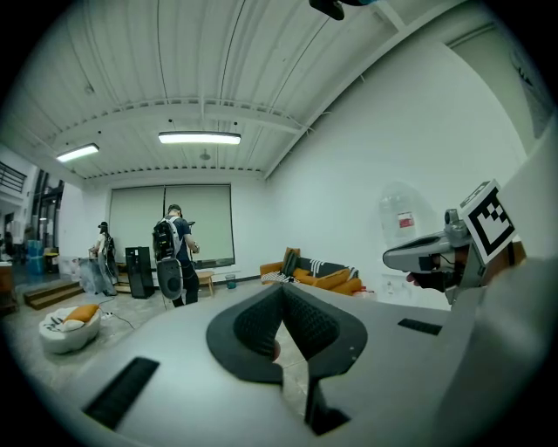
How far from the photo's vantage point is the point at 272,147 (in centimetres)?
263.7

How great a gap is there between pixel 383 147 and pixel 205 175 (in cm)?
362.9

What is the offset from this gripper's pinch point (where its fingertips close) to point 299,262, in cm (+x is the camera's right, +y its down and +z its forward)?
(35.2, 73.4, 225.1)

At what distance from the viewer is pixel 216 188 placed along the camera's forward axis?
336.4 cm

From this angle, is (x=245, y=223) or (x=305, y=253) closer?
(x=305, y=253)

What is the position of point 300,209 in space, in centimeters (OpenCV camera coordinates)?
(37.4, -20.1, 240.3)

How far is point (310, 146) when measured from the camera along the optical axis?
6.617 feet

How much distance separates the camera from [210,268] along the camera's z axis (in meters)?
3.02

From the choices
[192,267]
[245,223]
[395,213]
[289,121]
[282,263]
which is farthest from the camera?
[245,223]

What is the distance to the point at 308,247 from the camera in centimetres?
222.6

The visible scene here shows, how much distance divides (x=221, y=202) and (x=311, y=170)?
8.186 feet

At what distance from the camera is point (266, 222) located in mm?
3661

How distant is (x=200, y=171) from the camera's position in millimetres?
3002

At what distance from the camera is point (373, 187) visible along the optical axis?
1.16 meters

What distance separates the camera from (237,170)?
134.79 inches

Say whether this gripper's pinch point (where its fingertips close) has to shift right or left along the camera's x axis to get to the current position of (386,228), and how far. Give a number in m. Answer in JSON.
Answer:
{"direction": "right", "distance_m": 0.841}

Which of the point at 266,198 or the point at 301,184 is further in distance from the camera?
the point at 266,198

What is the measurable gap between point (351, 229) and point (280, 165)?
2336 mm

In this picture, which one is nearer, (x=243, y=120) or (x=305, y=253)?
(x=243, y=120)

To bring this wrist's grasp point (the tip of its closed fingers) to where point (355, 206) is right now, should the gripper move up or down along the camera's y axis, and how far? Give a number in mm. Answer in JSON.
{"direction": "up", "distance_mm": 208}

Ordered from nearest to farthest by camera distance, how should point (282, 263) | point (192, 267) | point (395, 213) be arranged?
point (395, 213) < point (192, 267) < point (282, 263)

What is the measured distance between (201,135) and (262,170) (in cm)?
230.1

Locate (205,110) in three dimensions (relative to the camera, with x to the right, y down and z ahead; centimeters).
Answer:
(-99.2, -145.5, 130.5)

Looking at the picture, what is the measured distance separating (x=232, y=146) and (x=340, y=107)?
2.07m

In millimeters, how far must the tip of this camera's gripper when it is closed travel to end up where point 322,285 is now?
1214

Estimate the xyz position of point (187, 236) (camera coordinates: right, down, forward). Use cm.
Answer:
(-114.9, 20.3, 144.2)

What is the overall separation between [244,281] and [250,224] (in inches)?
59.27
